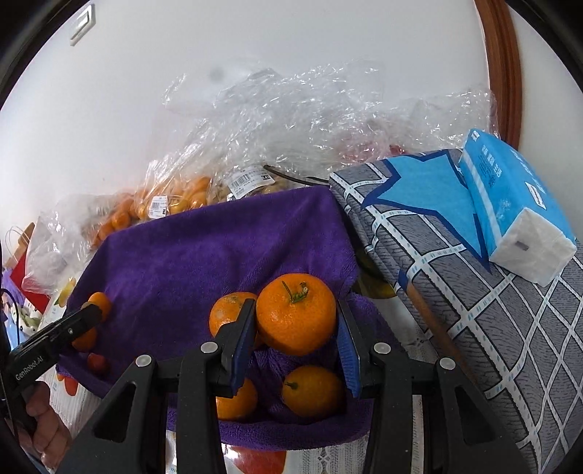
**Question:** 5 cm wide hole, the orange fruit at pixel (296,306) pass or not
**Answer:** yes

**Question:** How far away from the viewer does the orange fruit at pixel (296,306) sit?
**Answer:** approximately 10.2 cm

